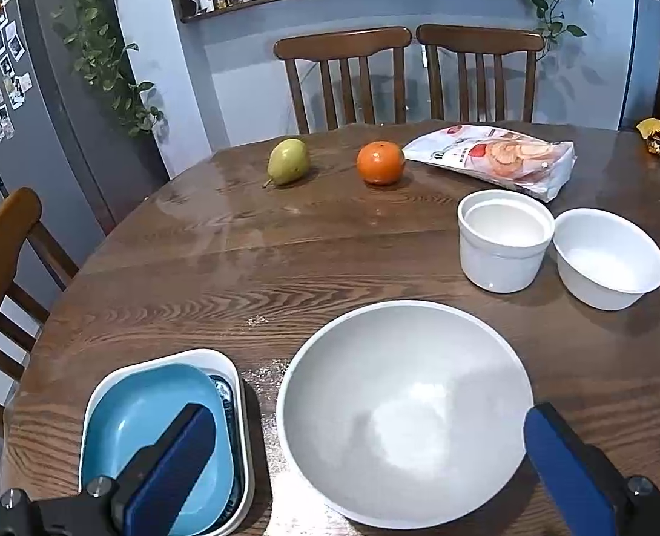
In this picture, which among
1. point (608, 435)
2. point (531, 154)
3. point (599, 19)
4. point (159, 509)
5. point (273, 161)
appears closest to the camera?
point (159, 509)

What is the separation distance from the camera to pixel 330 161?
1.809ft

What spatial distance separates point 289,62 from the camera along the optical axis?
1099mm

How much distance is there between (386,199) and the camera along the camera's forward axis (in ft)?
1.456

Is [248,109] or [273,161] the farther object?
[248,109]

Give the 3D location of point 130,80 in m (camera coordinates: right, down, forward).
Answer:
(-0.774, -0.720, 1.139)

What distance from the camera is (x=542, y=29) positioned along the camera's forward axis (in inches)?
39.77

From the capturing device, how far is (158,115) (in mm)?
1246

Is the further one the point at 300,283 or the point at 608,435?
the point at 300,283

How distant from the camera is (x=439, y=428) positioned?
8.76 inches

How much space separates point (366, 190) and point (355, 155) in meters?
0.113

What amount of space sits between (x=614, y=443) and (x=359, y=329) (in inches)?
7.99

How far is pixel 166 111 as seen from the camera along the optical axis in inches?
49.39

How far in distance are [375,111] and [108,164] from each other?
1007 millimetres

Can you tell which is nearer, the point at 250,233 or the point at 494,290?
the point at 494,290

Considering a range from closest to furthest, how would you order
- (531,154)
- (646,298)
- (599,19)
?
(646,298) < (531,154) < (599,19)

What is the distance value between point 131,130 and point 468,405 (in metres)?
1.406

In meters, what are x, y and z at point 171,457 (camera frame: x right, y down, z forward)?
(-0.042, 0.047, 0.081)

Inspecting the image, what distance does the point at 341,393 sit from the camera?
235 millimetres

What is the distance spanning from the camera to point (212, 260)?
1.359 feet

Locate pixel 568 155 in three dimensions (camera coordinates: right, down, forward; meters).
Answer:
(0.286, -0.147, 0.374)

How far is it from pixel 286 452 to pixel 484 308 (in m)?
0.206

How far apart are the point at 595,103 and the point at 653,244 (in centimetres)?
146.0
